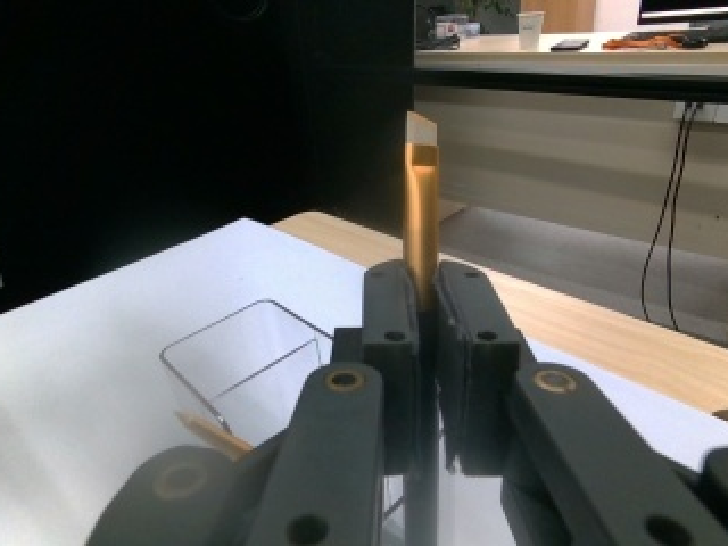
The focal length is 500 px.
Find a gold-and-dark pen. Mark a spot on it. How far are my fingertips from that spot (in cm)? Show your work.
Where the fingertips would meet: pixel (418, 301), depth ≈ 11.2 cm
Gold-and-dark pen: pixel (422, 226), depth ≈ 8.8 cm
Ahead = object depth − fingertip depth = 8.8 − 11.2 = -2.4 cm
Right of the fingertips ≈ -0.1 cm
Down from the fingertips ≈ -1.5 cm
Total distance = √(ahead² + right² + down²) = √((-2.4)² + (-0.1)² + (-1.5)²) = 2.8 cm
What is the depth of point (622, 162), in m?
1.314
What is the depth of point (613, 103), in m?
1.269
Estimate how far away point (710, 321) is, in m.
1.379
